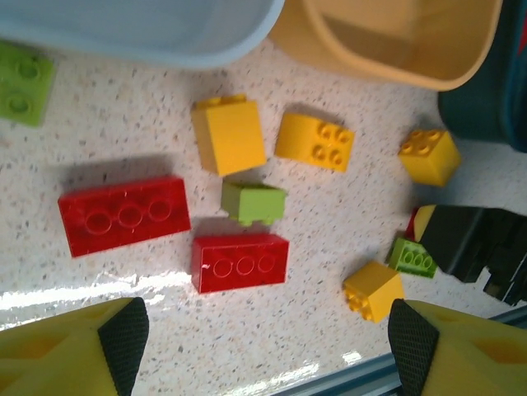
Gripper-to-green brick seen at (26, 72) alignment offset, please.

Left by 4.3 inches and up by 2.3 inches.

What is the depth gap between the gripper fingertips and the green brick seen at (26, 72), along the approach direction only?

3.3 inches.

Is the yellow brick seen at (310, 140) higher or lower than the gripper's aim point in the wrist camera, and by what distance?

Up by 0.3 inches.

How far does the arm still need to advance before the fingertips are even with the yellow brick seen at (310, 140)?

5.9 inches.

